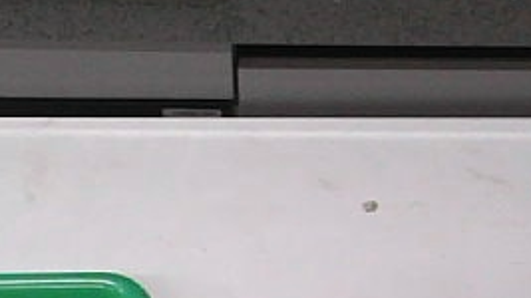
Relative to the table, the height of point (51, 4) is 8.3 centimeters.
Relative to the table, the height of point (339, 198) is 0.0 centimeters.
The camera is 35.8 centimeters above the table.
